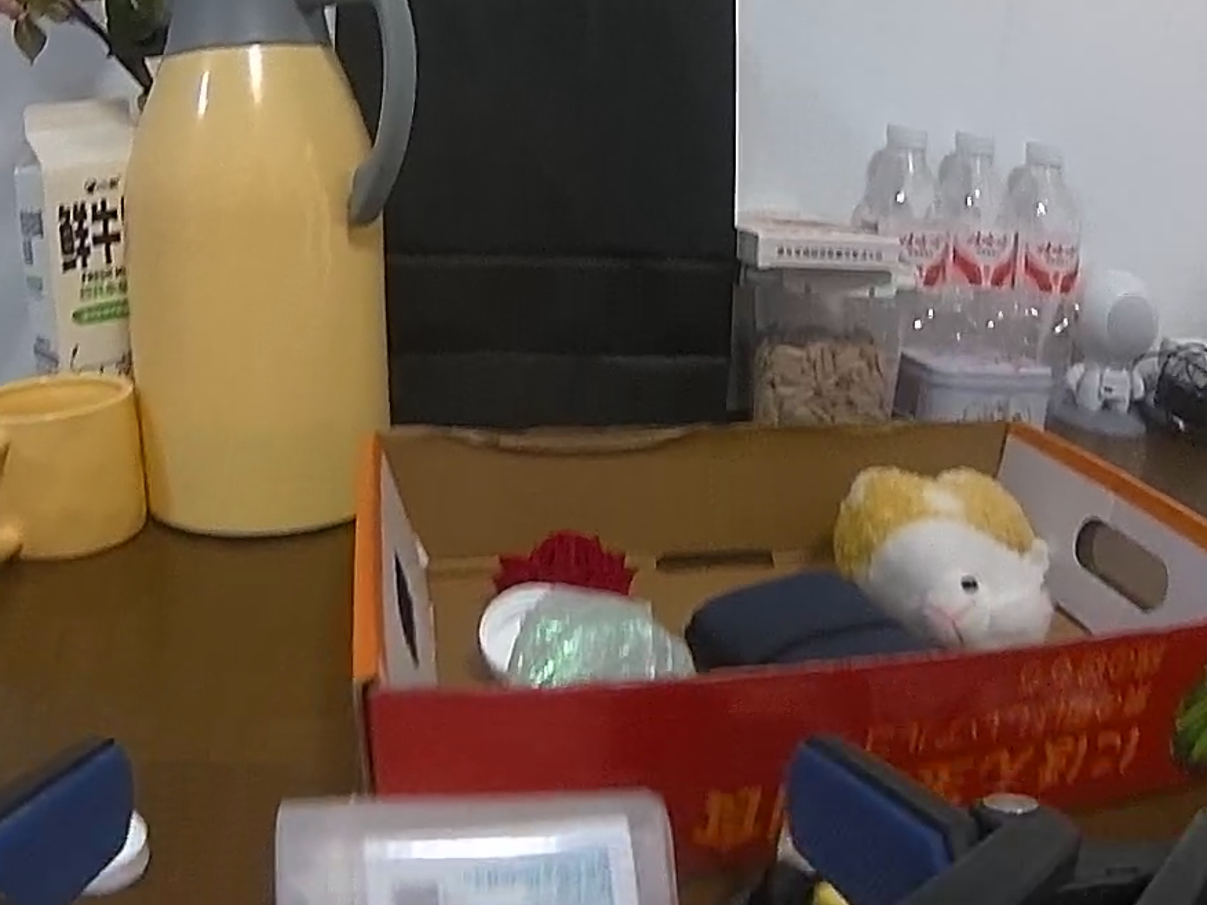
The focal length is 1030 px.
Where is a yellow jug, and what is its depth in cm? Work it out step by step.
Position in the image: (262, 261)
Opposite edges: (126, 220), (381, 241)
Size in the image = sqrt((381 - 126)^2 + (241 - 220)^2) = 256 px
Real size: about 13.1 cm
Distance from the camera = focal length * real size / size in the image = 1030 * 13.1 / 256 = 52.7 cm
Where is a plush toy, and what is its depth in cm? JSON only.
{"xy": [948, 557], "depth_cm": 37.2}
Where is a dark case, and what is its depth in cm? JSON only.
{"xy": [797, 619], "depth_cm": 35.6}
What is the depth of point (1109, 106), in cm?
69.7
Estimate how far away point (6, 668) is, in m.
0.390
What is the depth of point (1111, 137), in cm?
70.5
